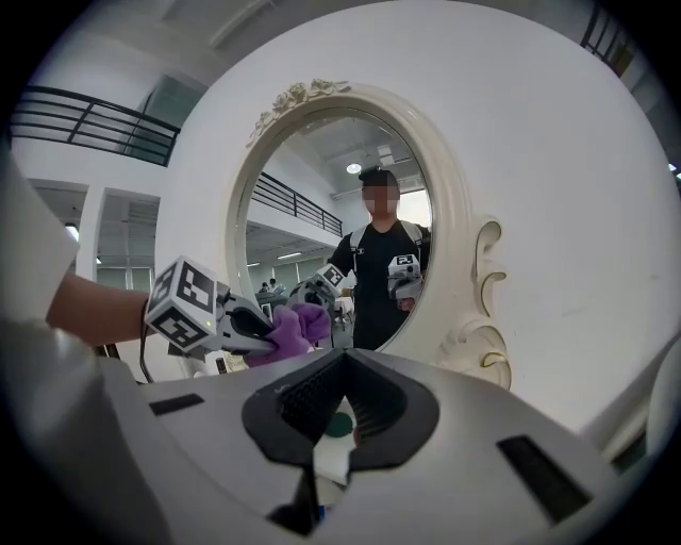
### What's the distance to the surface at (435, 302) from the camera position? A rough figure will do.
around 18 centimeters

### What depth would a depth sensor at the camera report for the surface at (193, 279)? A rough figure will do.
around 15 centimeters

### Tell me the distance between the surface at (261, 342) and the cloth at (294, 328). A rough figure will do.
around 6 centimeters

